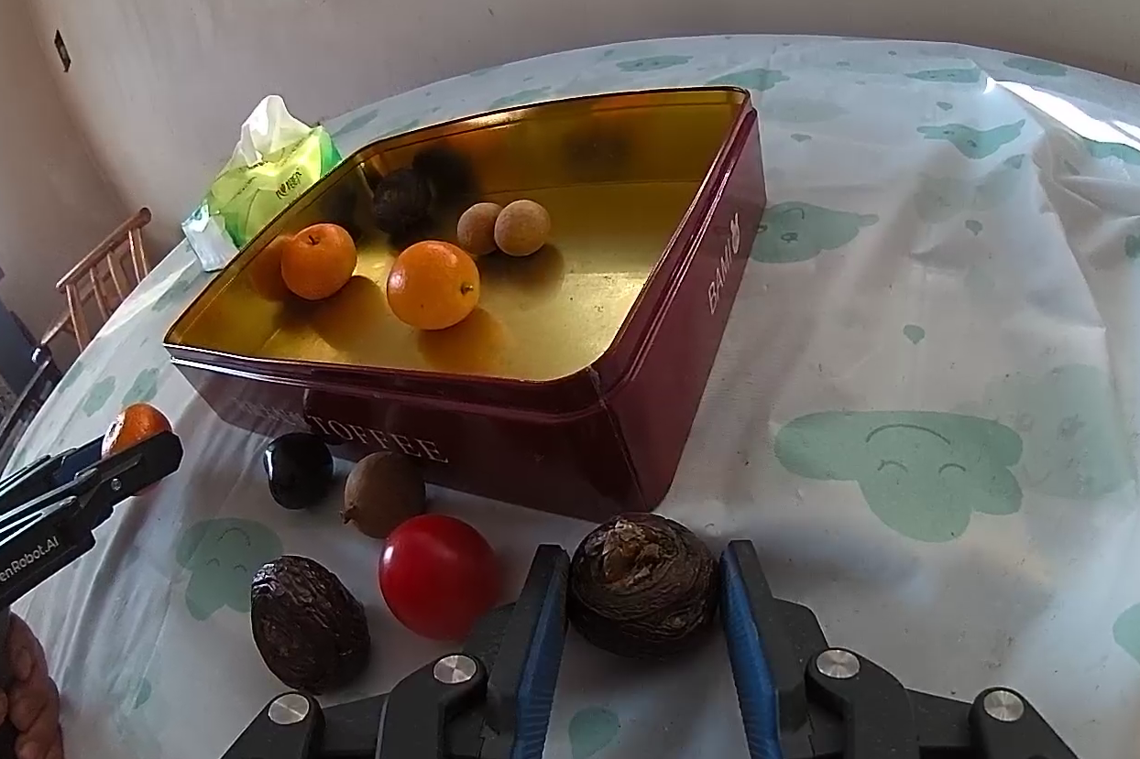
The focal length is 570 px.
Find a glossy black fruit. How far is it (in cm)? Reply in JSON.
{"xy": [300, 468], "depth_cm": 16.0}
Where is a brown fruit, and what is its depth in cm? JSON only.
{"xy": [384, 496], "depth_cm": 14.3}
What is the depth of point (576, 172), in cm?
26.5
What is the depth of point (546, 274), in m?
0.23
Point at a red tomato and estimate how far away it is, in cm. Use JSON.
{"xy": [436, 573], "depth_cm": 11.7}
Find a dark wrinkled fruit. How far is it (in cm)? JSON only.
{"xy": [644, 595], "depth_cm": 10.9}
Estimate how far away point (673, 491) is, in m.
0.15
